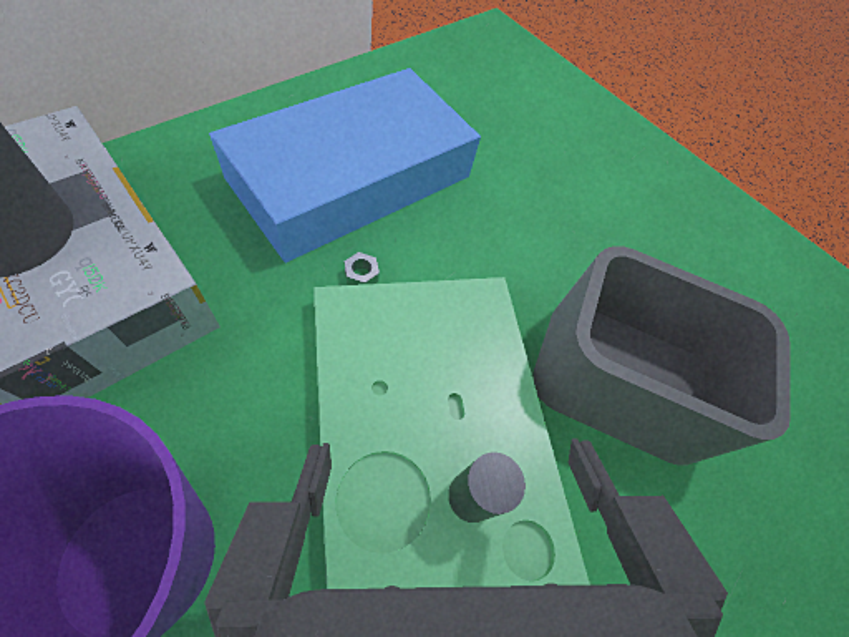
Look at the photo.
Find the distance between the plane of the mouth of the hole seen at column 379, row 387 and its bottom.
0.004 m
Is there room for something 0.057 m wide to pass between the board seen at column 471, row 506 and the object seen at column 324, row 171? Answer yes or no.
No
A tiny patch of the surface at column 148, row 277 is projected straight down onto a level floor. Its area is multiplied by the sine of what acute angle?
90 degrees
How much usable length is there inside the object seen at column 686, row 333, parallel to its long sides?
0.090 m
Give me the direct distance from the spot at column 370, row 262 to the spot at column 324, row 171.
0.060 m
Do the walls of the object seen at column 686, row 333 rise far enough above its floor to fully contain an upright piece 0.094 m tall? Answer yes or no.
No
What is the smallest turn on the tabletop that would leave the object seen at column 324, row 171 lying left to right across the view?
37 degrees
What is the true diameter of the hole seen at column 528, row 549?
0.025 m
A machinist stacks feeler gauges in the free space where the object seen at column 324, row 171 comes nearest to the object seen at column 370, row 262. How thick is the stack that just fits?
0.022 m
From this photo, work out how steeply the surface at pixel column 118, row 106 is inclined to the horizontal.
90 degrees
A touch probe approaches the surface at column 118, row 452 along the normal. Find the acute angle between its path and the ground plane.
9 degrees
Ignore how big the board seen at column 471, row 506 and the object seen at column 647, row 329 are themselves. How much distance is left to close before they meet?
0.006 m
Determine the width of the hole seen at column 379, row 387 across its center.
0.008 m
